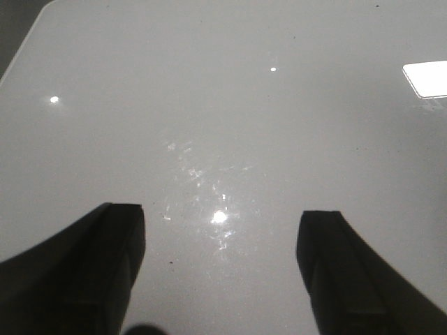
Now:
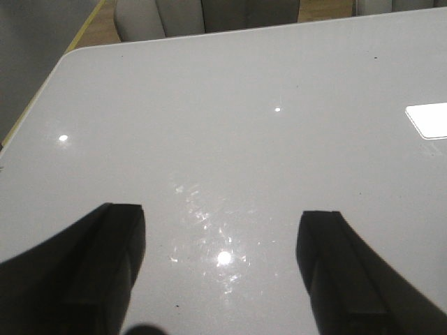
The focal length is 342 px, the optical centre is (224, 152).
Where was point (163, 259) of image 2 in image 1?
[157, 217]
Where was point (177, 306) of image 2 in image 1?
[171, 262]
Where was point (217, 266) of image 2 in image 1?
[211, 222]
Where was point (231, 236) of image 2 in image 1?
[225, 194]
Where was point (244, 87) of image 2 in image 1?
[239, 40]
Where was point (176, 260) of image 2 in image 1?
[169, 218]
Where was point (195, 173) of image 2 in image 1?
[188, 130]
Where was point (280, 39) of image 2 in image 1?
out of view
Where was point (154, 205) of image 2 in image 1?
[146, 164]
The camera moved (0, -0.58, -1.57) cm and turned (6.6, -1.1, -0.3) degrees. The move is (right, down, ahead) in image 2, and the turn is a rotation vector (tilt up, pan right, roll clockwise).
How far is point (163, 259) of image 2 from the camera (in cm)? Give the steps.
In image 1: (157, 217)
Lens distortion: small
Corrected for the turn = (157, 217) rotated by (-6.6, 1.1, 0.3) degrees = (161, 258)
Shift in x = 161 - 163 = -2 px, too small to triangulate
Estimated depth ≈ 36.5 cm
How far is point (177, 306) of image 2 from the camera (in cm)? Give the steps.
In image 1: (171, 262)
Lens distortion: small
Corrected for the turn = (171, 262) rotated by (-6.6, 1.1, 0.3) degrees = (175, 307)
Shift in x = 175 - 177 = -2 px, too small to triangulate
Estimated depth ≈ 32.7 cm
